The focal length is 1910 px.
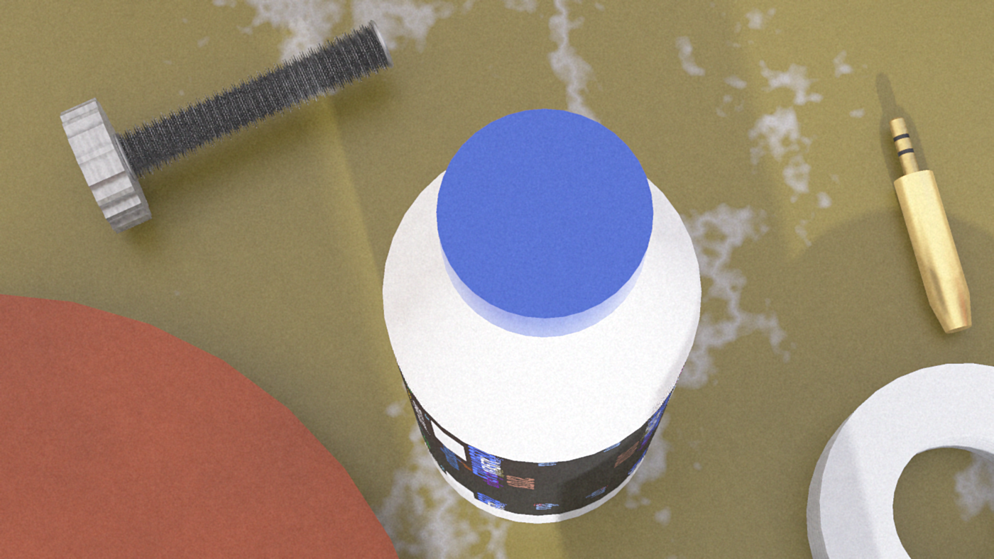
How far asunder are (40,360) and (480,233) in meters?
0.17

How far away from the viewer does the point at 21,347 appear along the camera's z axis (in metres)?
0.41

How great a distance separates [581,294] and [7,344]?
18.5 cm

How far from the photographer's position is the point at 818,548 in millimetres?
398

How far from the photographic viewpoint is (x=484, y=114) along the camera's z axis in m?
0.43

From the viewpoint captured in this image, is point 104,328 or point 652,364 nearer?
point 652,364

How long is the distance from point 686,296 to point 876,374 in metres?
0.13

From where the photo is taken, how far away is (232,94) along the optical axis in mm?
416

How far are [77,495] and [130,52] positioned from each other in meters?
0.10

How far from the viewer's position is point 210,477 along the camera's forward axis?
401 millimetres

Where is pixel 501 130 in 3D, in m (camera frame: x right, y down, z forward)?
(0.001, -0.021, 0.266)

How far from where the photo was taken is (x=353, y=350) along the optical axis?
0.42 meters

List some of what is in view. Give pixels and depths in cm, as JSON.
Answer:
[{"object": "bottle", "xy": [541, 314], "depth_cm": 26.0}, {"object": "plug", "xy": [931, 237], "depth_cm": 41.5}]

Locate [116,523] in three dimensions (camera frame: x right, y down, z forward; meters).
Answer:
(-0.081, 0.052, 0.407)

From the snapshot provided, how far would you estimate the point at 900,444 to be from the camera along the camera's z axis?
1.293ft

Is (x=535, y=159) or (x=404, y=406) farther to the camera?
(x=404, y=406)

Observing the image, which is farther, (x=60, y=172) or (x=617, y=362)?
(x=60, y=172)

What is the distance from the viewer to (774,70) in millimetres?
434
